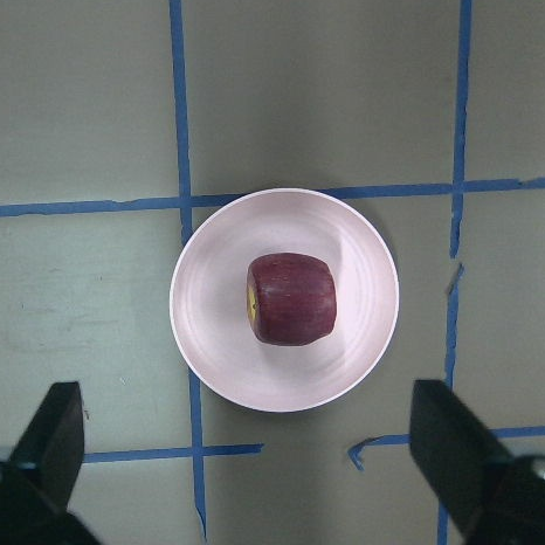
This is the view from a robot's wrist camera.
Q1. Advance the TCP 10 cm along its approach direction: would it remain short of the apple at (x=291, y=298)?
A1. yes

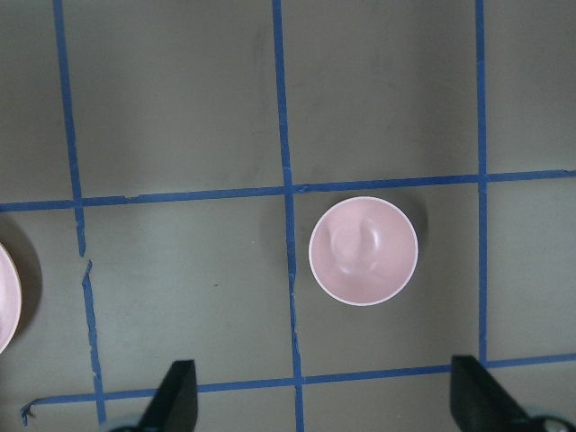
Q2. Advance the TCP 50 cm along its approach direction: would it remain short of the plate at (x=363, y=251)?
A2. no

